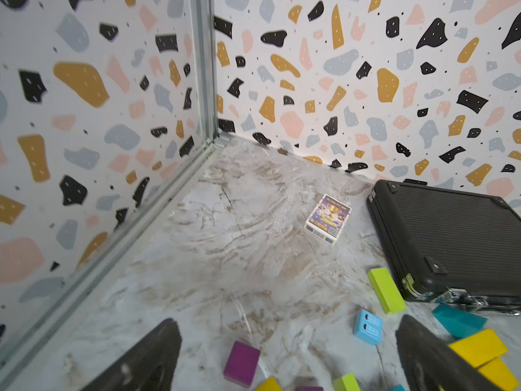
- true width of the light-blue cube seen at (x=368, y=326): 34 millimeters
